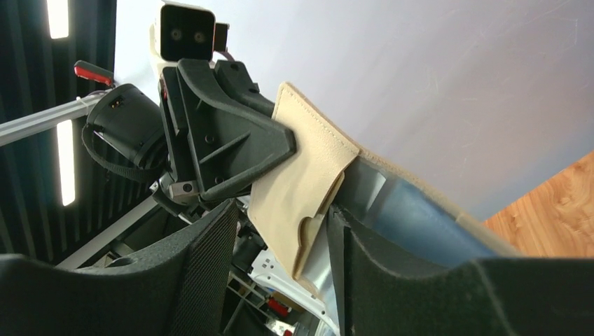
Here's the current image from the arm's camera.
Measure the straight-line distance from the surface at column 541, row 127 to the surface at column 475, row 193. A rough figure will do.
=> ~16cm
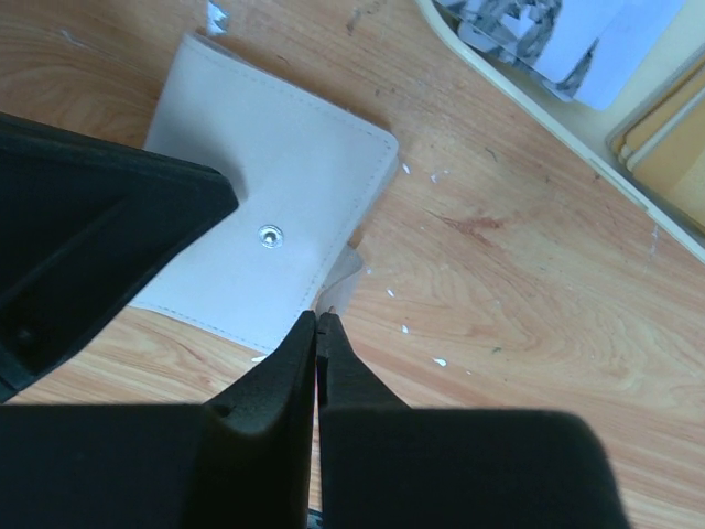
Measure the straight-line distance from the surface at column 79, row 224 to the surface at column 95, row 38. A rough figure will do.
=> ~7cm
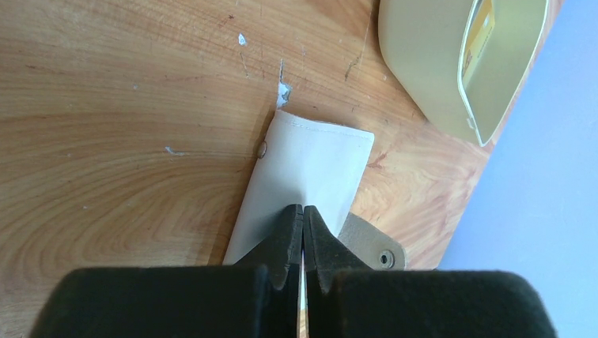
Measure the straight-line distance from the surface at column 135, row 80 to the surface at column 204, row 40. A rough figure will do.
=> ~2cm
